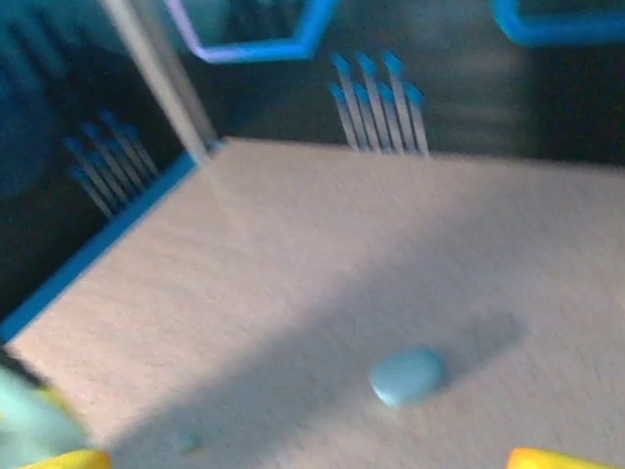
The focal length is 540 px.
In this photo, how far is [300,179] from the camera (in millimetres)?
756

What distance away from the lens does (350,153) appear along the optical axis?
0.767 m

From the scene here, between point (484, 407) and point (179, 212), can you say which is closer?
point (484, 407)

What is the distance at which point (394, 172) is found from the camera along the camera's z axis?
695mm

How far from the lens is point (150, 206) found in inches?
34.20

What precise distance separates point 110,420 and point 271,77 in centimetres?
50.4

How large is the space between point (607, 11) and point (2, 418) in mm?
535

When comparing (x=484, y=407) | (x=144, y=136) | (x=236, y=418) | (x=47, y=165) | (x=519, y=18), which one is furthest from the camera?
(x=144, y=136)

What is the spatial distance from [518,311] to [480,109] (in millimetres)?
251

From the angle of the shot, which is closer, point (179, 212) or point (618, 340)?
point (618, 340)

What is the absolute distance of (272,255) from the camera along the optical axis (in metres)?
0.649

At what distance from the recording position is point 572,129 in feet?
1.855

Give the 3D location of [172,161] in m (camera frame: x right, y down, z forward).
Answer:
(-0.245, -0.126, 0.946)

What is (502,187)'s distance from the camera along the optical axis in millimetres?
603

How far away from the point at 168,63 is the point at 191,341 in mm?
496

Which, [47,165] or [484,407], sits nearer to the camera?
[484,407]

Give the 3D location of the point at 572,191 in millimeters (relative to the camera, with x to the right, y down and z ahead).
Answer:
(268, -43, 563)

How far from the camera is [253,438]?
0.458 meters

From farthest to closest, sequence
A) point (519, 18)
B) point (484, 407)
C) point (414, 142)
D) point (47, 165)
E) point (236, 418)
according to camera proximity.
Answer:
point (47, 165) > point (414, 142) > point (519, 18) > point (236, 418) > point (484, 407)

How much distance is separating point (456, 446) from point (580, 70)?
36.8 cm

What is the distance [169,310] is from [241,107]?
0.377 metres

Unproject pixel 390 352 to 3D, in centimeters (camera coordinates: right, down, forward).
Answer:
(7.1, 10.7, 48.2)

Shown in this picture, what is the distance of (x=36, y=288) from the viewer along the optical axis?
0.789m
